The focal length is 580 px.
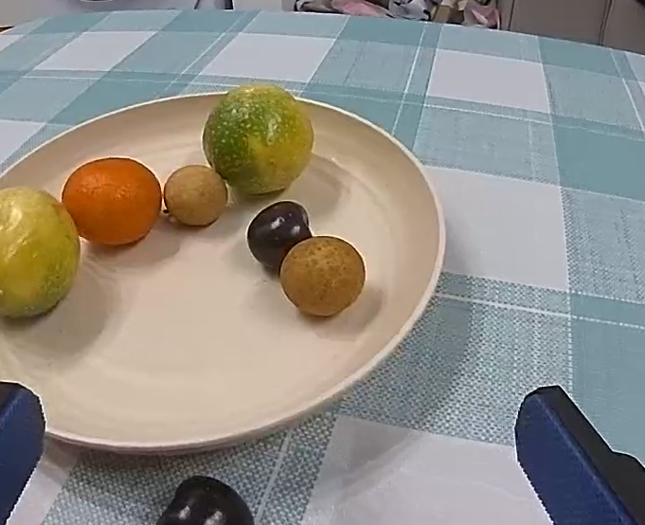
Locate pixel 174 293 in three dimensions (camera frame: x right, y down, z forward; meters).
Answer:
(-0.059, 0.013, 0.227)

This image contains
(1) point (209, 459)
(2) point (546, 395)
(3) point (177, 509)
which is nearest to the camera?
(2) point (546, 395)

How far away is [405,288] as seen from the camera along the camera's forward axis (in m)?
0.211

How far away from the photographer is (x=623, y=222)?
25.6 cm

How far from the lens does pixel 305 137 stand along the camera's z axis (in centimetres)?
25.3

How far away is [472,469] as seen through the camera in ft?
0.550

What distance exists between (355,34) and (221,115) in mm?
221

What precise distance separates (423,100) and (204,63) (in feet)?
0.549

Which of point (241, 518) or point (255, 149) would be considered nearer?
point (241, 518)

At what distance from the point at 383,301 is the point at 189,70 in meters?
0.261

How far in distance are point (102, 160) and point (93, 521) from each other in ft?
0.494

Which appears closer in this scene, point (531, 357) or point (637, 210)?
point (531, 357)

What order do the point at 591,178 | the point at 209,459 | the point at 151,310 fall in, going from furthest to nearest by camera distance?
the point at 591,178, the point at 151,310, the point at 209,459

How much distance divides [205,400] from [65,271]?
0.078m

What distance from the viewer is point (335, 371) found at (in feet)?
0.626

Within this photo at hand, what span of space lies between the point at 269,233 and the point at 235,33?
0.287 m

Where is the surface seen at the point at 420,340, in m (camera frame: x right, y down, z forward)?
(0.035, 0.028, 0.207)

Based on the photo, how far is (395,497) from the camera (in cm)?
16.2

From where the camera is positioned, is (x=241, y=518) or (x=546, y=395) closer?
(x=546, y=395)

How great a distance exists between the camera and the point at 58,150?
290 mm

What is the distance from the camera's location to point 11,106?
36.9cm

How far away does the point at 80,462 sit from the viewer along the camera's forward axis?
169 millimetres

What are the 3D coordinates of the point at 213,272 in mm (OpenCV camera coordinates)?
(-44, 4, 235)
